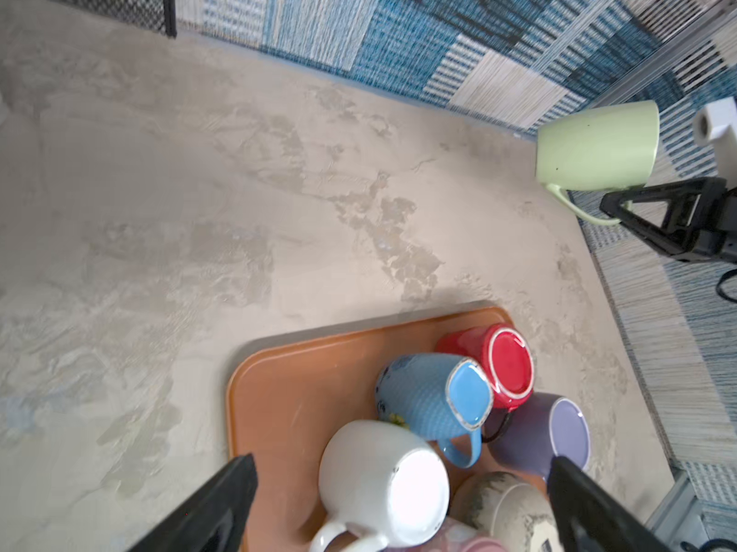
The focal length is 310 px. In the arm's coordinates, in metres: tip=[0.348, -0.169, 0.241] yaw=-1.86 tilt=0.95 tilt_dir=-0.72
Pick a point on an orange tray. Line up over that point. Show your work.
Orange tray: pixel (273, 382)
Going straight down, the gripper lands at: (270, 412)
Gap right in the picture: about -0.001 m
Gap up in the picture: about 0.024 m
Picture right, in the arm's axes = (cos(yaw), sin(yaw)) = (cos(-1.86), sin(-1.86)) = (-0.285, -0.958)
Picture up, in the arm's axes = (-sin(yaw), cos(yaw)) = (0.958, -0.285)
Move = gap right * picture right + gap up * picture up = -0.001 * (-0.285, -0.958) + 0.024 * (0.958, -0.285) = (0.023, -0.006) m
Goal = tip + move = (0.348, -0.169) + (0.023, -0.006) = (0.371, -0.175) m
Distance to move = sqrt(0.023^2 + (-0.006)^2) = 0.024 m
Lined up before the move (within 0.02 m)? 0.024 >= 0.02, so no
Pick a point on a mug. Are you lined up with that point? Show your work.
Mug: pixel (598, 146)
Going straight down, the gripper lands at: (270, 412)
Gap right in the picture: about 0.240 m
Gap up in the picture: about 0.226 m
Picture right, in the arm's axes = (cos(yaw), sin(yaw)) = (cos(-1.86), sin(-1.86)) = (-0.285, -0.958)
Picture up, in the arm's axes = (-sin(yaw), cos(yaw)) = (0.958, -0.285)
Move = gap right * picture right + gap up * picture up = 0.240 * (-0.285, -0.958) + 0.226 * (0.958, -0.285) = (0.148, -0.294) m
Goal = tip + move = (0.348, -0.169) + (0.148, -0.294) = (0.496, -0.463) m
Distance to move = sqrt(0.148^2 + (-0.294)^2) = 0.329 m
Lined up (within 0.02 m)? 0.329 >= 0.02, so no
